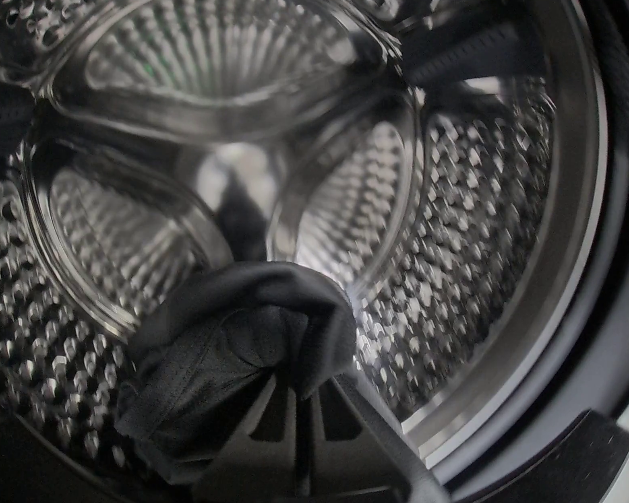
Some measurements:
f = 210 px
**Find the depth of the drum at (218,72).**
132 mm

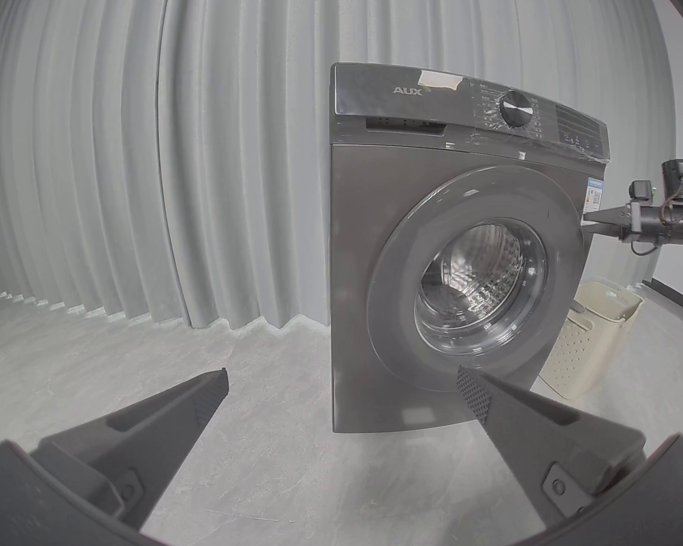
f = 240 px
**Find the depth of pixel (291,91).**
697 mm

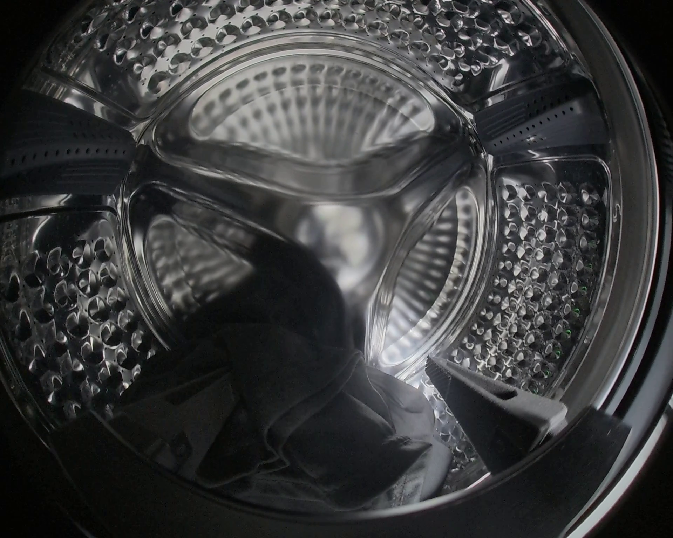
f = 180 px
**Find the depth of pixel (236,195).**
141 mm

